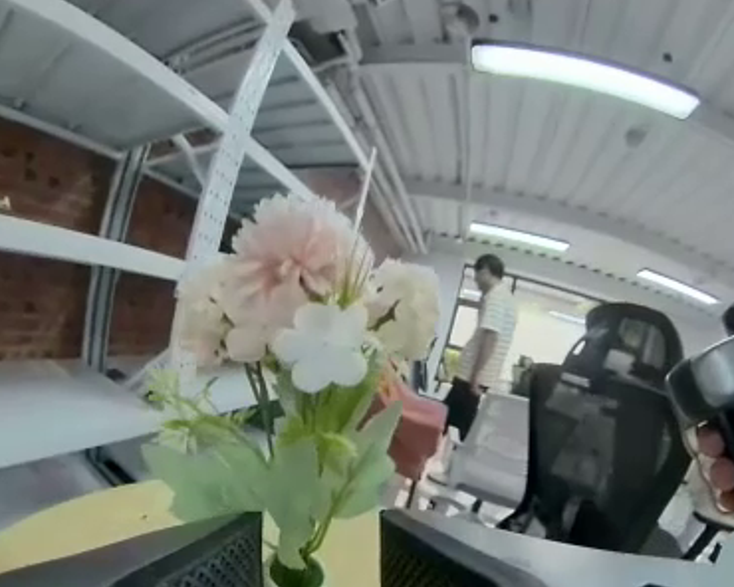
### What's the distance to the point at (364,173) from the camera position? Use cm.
174.8 cm

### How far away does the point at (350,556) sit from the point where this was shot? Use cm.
25.5 cm

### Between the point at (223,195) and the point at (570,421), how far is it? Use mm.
1090 mm

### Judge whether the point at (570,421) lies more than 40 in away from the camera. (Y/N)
N

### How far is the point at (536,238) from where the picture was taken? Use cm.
364.2 cm

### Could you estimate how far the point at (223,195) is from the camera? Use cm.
79.5 cm

